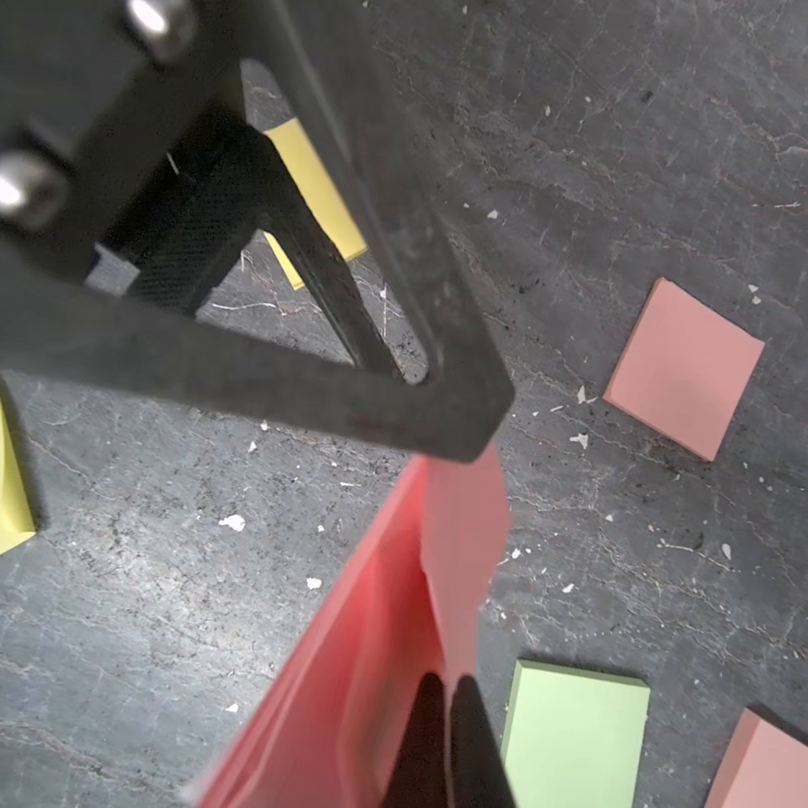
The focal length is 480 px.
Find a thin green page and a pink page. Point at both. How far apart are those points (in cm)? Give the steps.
Thin green page: pixel (575, 717), depth ≈ 27.1 cm
Pink page: pixel (691, 357), depth ≈ 29.3 cm
Difference across the image ≈ 20.5 cm
Depth difference = 29.3 - 27.1 = 2.2 cm
Straight-line distance = √(difference across the image² + depth difference²) = √(20.5² + 2.2²) = 20.6 cm
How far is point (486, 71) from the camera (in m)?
0.29
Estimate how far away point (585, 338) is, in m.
0.29
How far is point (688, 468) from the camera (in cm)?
29.6
